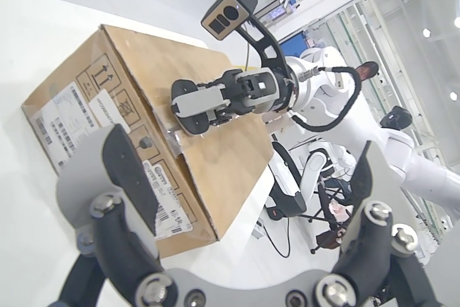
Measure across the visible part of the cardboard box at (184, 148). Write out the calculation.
True size ≈ 25.5 cm
Endpoints: (70, 56), (246, 198)
Size in pixels = √((246 − 70)² + (198 − 56)²) = 226 px
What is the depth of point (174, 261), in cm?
37.4
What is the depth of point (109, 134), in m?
0.090
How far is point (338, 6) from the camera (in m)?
5.441
